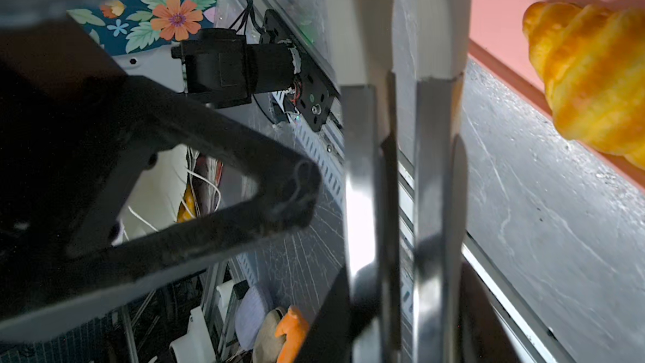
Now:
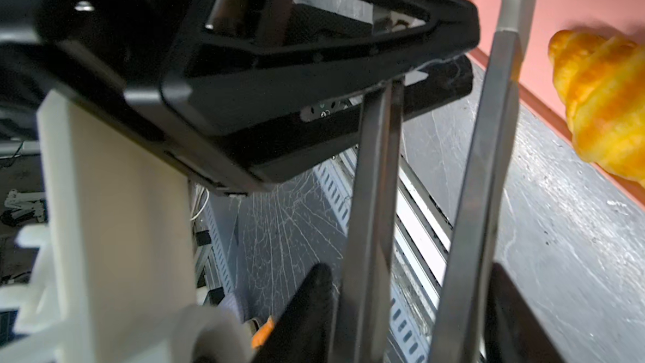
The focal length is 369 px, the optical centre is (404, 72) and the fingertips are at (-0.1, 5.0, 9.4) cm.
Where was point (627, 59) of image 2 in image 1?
[601, 31]
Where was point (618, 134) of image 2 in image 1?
[595, 113]
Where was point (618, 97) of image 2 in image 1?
[592, 74]
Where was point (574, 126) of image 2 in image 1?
[553, 105]
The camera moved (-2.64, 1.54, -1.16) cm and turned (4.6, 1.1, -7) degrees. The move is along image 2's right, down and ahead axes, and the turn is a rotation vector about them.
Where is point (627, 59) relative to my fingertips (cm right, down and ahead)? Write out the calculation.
In image 1: (601, 31)
Lens distortion: small
Without the rotation = (601, 31) rotated by (-4.6, -1.1, 7) degrees = (593, 84)
Shift in x = 593 - 627 = -34 px
Pixels from centre = 593 - 404 = 189 px
Depth = (focal length * move right - pixels from centre * move ahead) / shift = (369 * (-2.64) - 189 * (-1.16)) / (-34) = (-974.16 - (-219.24)) / (-34) = -754.92 / (-34) = 22.2 cm
Right of the camera = (x - centre x) * depth / focal length = (627 - 404) * 22.2 / 369 = 13.4 cm
Down from the camera = (y - centre y) * depth / focal length = (59 - 72) * 22.2 / 369 = -0.8 cm
Offset = (right, down, depth) - fingertips = (13.4, -0.8, 22.2) - (-0.1, 5.0, 9.4) = (13.5, -5.8, 12.8) cm
Would the fingertips close on that exact spot? no
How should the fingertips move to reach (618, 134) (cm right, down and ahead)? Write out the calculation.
In image 1: (595, 113)
Lens distortion: small
Without the rotation = (595, 113) rotated by (-4.6, -1.1, 7) degrees = (581, 166)
Shift in x = 581 - 618 = -37 px
Pixels from centre = 581 - 404 = 177 px
Depth = (focal length * move right - pixels from centre * move ahead) / shift = (369 * (-2.64) - 177 * (-1.16)) / (-37) = (-974.16 - (-205.32)) / (-37) = -768.84 / (-37) = 20.8 cm
Right of the camera: about 12.0 cm
Down from the camera: about 3.3 cm
Offset = (right, down, depth) - fingertips = (12.0, 3.3, 20.8) - (-0.1, 5.0, 9.4) = (12.1, -1.7, 11.4) cm
Would the fingertips close on that exact spot? no
